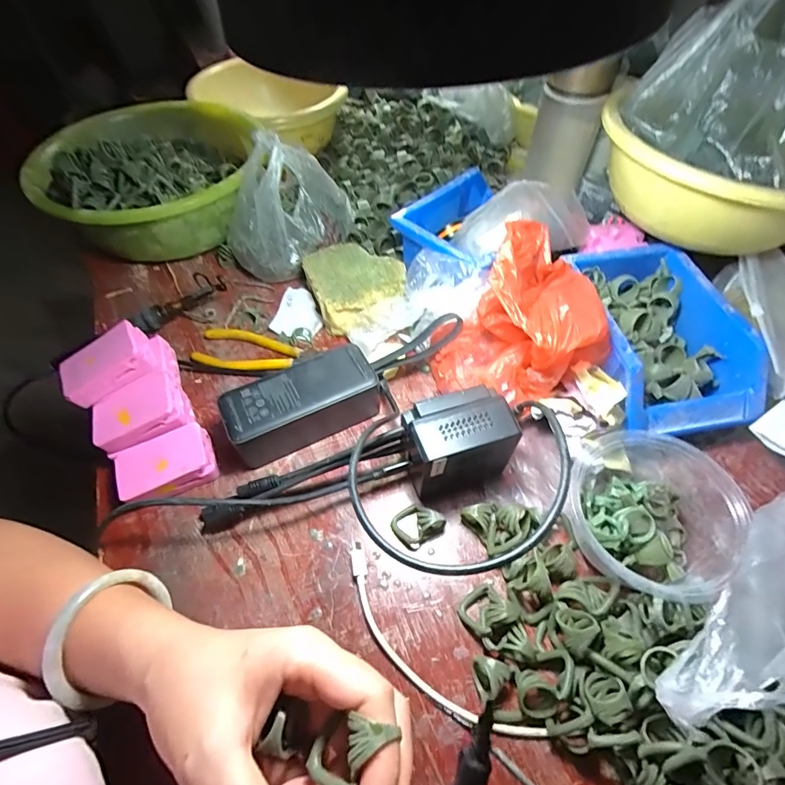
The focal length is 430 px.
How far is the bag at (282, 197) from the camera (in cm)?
48.3
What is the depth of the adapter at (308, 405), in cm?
37.8
